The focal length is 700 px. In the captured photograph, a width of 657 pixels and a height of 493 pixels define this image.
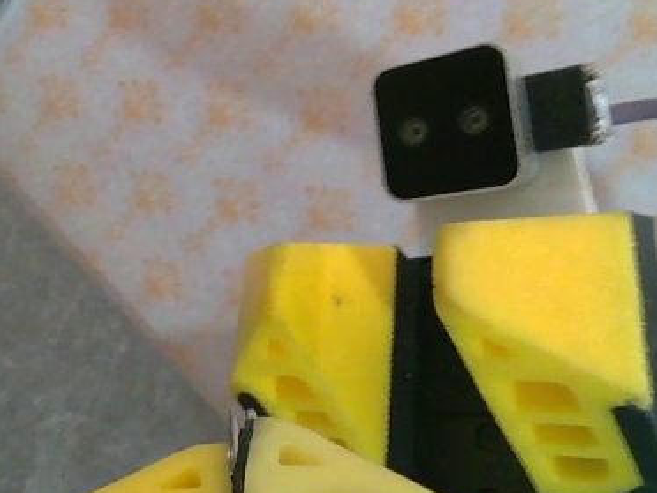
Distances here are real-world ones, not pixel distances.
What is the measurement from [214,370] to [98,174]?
24.4 centimetres

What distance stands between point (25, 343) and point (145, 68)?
0.963ft

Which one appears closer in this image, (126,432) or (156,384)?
(126,432)

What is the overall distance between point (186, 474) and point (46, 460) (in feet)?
1.60

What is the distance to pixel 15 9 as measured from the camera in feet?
2.25

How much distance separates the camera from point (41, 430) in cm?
51.8

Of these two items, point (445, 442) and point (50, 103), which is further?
point (50, 103)

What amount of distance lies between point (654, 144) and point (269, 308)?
21.92 inches

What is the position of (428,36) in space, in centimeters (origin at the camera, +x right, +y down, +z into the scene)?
(8.6, -18.4, 61.5)

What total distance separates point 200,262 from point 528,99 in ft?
1.81

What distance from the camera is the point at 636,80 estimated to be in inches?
23.39

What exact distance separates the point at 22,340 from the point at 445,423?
47.8 cm

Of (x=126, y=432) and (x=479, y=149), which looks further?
(x=126, y=432)

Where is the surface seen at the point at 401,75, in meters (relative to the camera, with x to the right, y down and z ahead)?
(0.022, -0.053, 0.215)

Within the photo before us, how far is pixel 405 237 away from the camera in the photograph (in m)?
0.67

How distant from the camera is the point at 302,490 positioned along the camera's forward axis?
0.235 ft

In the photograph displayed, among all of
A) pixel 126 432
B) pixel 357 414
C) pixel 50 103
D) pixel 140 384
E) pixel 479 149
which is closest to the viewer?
pixel 357 414

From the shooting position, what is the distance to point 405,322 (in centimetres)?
18.5

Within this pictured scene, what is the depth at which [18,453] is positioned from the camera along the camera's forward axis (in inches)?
19.26

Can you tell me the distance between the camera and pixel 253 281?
0.14 metres

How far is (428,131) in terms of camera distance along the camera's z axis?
21.0 centimetres

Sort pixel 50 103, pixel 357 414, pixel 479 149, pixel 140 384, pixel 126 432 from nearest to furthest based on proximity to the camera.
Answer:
pixel 357 414, pixel 479 149, pixel 126 432, pixel 140 384, pixel 50 103

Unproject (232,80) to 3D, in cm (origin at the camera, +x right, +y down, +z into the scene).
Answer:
(-9.3, -16.1, 65.9)
